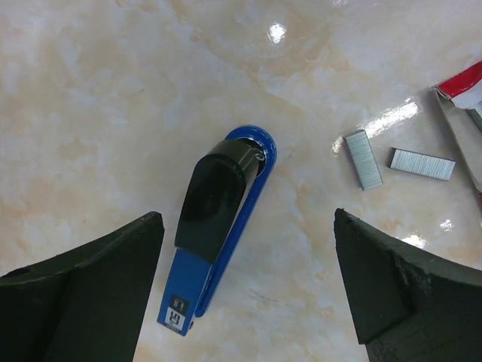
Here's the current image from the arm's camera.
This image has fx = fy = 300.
Prompt: What's the lateral misalignment of the blue stapler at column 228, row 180 relative to the jaws?
Response: left by 0.009 meters

Prompt: Give the distance from the end effector fingertips to the short grey strip at column 357, row 142.
1: 0.086 meters 2: 0.191 meters 3: 0.128 meters 4: 0.057 meters
Response: 1

Prompt: Ignoring left-right and up-down, how far ahead of the fingers along the gripper's pointing direction is the blue stapler?
Response: 0.008 meters

